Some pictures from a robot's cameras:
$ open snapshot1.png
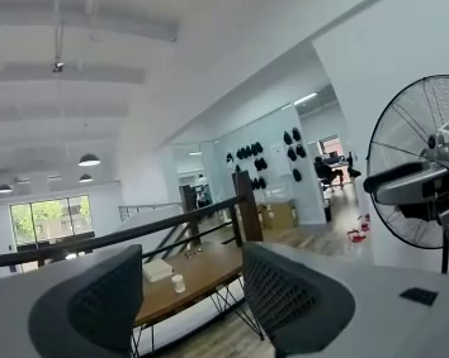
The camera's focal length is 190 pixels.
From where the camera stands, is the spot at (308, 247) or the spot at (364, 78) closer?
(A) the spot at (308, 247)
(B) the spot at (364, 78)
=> (B)
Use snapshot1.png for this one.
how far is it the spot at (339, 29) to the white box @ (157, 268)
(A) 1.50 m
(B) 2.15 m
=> (B)
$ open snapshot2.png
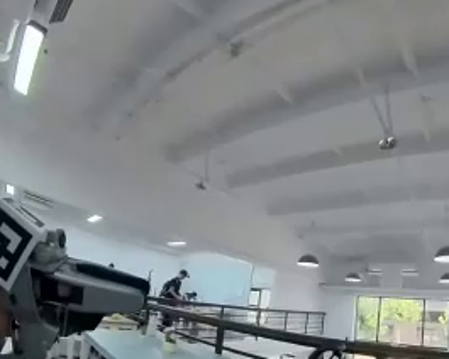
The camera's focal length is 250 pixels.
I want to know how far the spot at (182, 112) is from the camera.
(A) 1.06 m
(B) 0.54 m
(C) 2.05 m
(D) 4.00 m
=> (D)
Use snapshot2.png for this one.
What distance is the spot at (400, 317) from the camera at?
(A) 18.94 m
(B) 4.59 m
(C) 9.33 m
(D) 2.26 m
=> (B)
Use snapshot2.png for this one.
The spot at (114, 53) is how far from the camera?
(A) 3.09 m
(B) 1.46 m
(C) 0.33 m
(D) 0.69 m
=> (A)
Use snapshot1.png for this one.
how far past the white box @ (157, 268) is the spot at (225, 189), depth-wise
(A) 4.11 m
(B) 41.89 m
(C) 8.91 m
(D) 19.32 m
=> (A)
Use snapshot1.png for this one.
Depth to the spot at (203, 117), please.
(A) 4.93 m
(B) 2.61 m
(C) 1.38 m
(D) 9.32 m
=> (B)
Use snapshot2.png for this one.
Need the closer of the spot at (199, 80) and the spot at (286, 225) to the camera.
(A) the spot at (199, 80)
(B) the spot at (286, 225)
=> (A)
